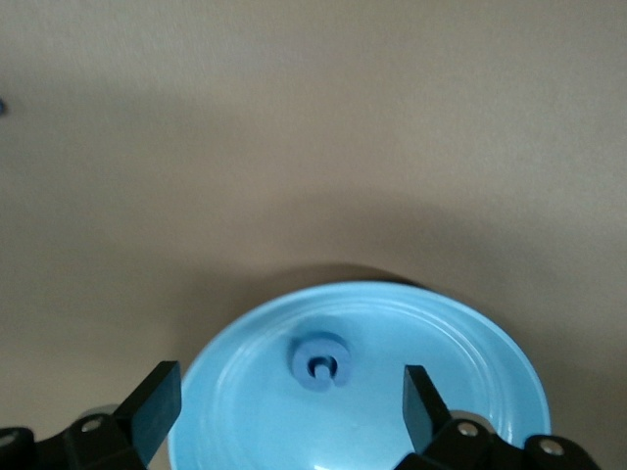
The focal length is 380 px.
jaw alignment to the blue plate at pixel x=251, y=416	Left by 2.7 cm, then down by 4.3 cm.
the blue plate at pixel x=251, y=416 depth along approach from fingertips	4.7 cm.
